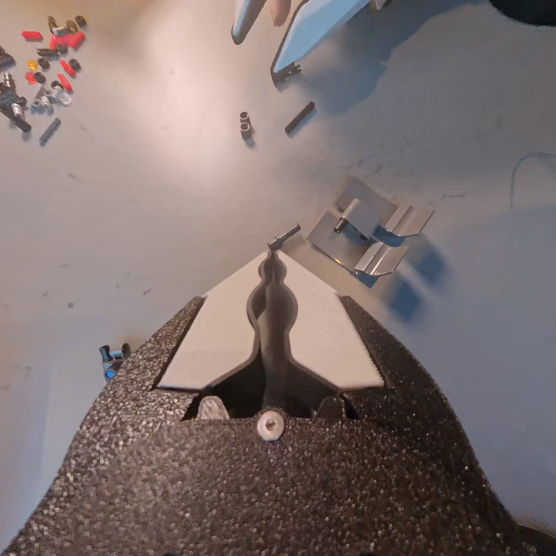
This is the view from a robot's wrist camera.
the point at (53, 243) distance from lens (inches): 6.5
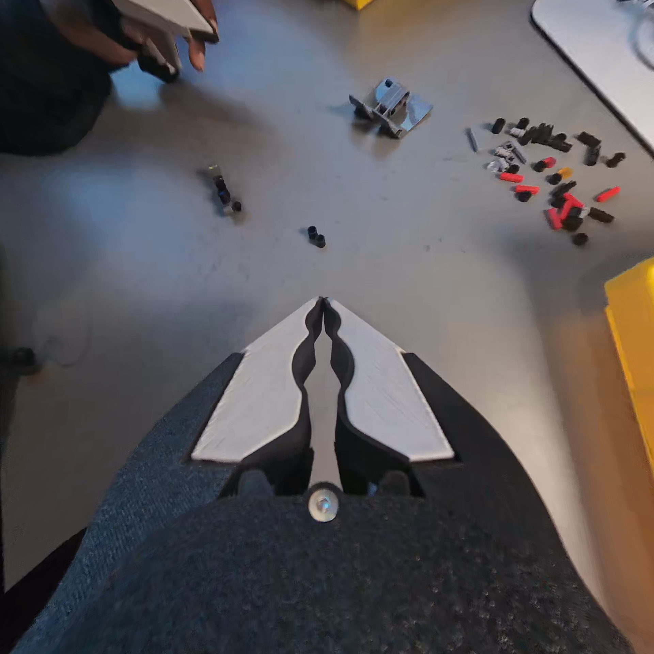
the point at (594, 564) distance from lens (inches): 6.0
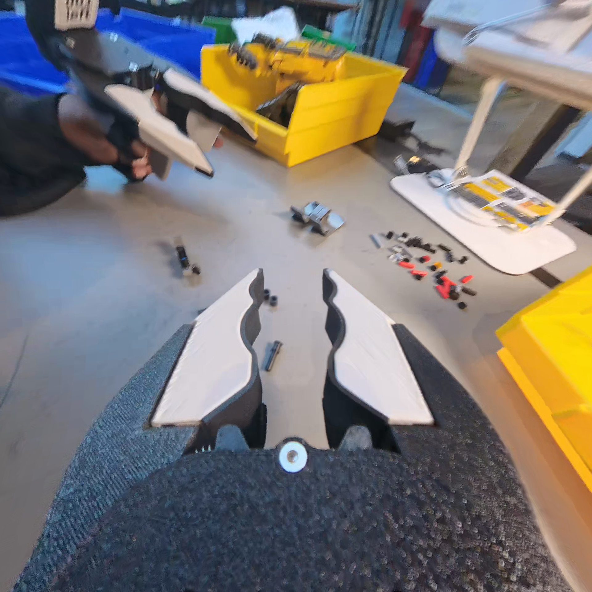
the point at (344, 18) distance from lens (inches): 171.8
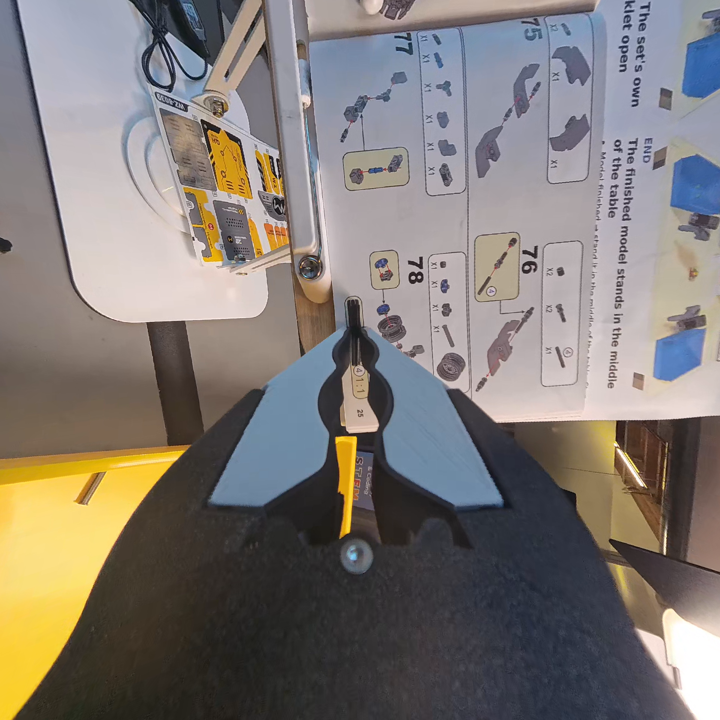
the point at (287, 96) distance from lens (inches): 5.0
